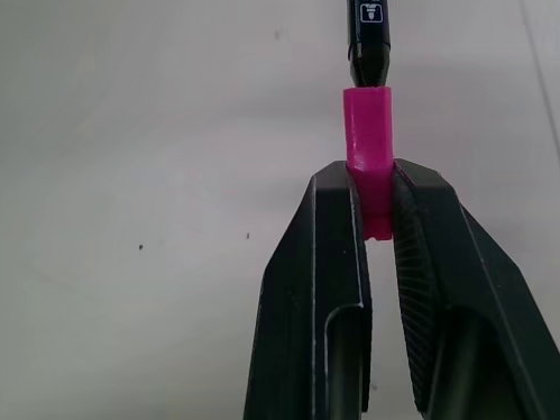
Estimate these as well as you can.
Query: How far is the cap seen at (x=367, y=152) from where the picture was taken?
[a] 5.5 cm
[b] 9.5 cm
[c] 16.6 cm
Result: [b]
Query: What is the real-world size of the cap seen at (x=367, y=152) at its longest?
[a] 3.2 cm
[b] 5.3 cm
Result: [a]
